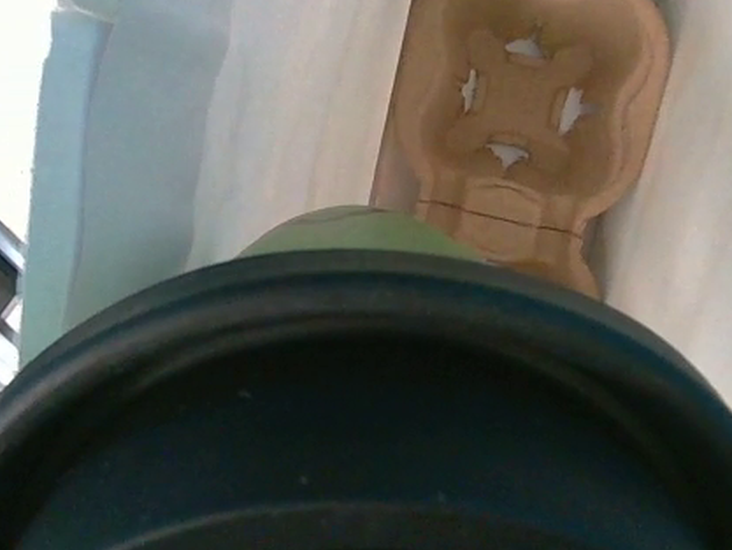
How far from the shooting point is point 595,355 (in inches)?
2.42

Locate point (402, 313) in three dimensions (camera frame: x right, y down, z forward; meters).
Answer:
(0.003, 0.003, 0.060)

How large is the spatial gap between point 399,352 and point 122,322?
0.03 meters

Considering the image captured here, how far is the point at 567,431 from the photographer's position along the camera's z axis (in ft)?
0.20

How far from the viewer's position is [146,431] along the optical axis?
0.197 feet

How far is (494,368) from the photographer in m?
0.06

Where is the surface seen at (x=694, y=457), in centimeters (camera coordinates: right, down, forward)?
(3.1, 1.8, 6.6)

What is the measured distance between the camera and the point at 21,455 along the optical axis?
0.06 meters

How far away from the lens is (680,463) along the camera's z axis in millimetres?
67

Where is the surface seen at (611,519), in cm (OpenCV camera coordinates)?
(2.0, 2.0, 5.5)

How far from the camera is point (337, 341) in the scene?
63mm

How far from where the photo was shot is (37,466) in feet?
0.21

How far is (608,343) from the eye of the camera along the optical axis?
0.201ft
